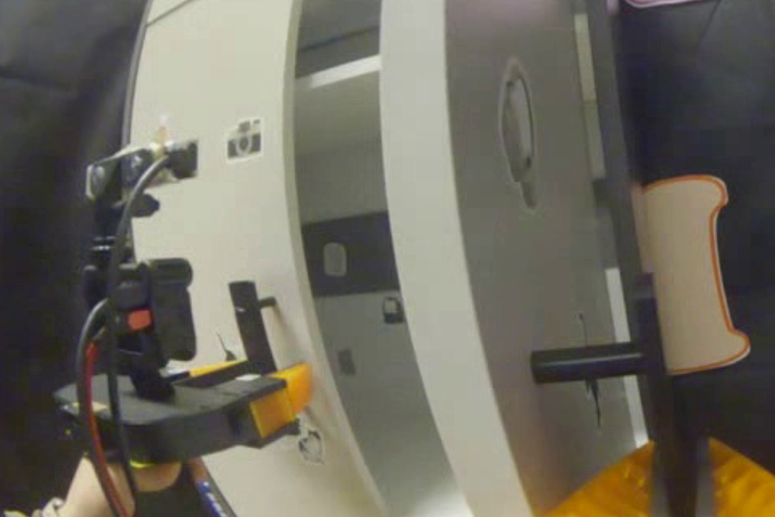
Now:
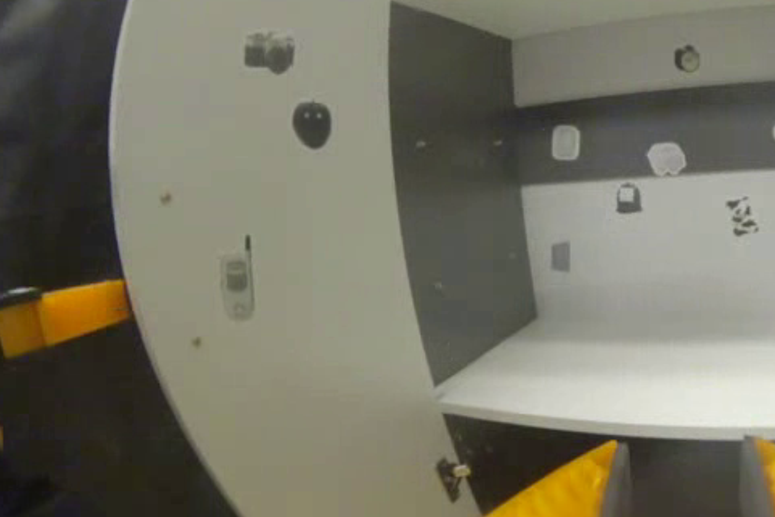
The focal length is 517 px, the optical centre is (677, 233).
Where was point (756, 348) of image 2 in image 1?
hidden
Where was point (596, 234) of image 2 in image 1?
[370, 341]
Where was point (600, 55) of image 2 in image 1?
[355, 171]
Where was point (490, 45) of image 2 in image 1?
hidden
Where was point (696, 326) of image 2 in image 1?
hidden
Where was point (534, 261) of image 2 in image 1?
hidden
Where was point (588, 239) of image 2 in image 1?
[365, 345]
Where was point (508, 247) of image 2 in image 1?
hidden
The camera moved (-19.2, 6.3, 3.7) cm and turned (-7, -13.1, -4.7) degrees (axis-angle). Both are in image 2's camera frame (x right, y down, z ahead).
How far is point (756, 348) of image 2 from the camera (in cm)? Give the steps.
In image 1: hidden, so can't triangulate
Depth by eye ≈ 61.8 cm
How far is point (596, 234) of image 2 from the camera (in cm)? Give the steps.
In image 1: (370, 341)
Lens distortion: too large to triangulate
Depth by eye ≈ 73.4 cm
